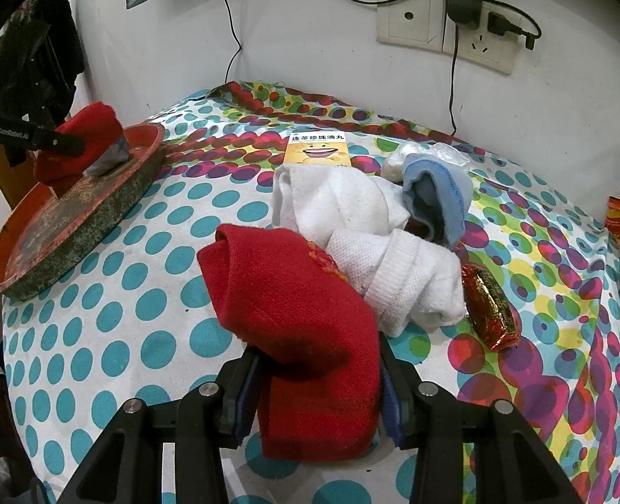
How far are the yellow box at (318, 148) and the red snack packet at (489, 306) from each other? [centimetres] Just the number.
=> 16.6
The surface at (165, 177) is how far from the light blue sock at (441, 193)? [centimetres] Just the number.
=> 26.7
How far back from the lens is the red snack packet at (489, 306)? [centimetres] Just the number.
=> 11.3
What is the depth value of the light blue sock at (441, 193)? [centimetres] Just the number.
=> 12.3
